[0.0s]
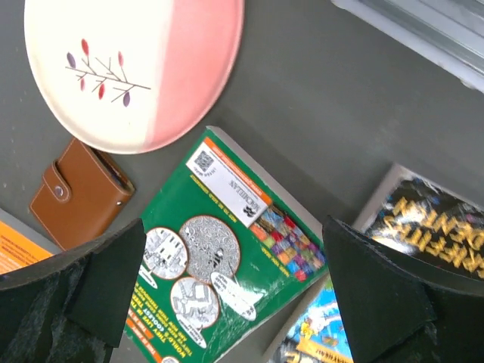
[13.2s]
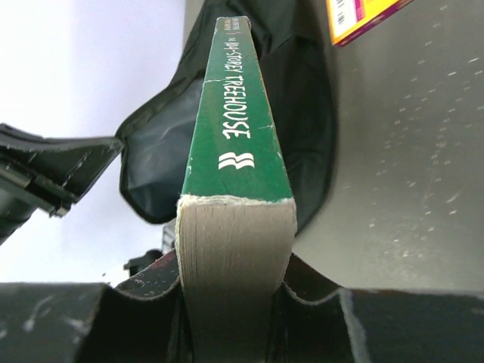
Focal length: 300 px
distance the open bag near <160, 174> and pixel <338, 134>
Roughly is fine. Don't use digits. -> twenty-two centimetres
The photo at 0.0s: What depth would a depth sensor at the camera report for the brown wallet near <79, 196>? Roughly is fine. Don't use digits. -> twenty-eight centimetres
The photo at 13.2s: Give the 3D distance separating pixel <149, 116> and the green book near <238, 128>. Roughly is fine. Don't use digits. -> twenty-nine centimetres
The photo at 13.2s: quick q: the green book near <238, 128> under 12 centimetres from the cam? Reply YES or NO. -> YES
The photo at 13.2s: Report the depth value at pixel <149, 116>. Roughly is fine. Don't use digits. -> thirty-four centimetres
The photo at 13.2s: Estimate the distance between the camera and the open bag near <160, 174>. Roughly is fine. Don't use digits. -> thirty-six centimetres
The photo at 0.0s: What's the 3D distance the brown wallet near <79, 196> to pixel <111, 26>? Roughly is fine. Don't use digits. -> fifteen centimetres
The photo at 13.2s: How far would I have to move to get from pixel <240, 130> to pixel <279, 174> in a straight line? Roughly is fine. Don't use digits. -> two centimetres
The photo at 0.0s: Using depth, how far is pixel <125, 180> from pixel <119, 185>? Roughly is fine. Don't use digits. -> one centimetre
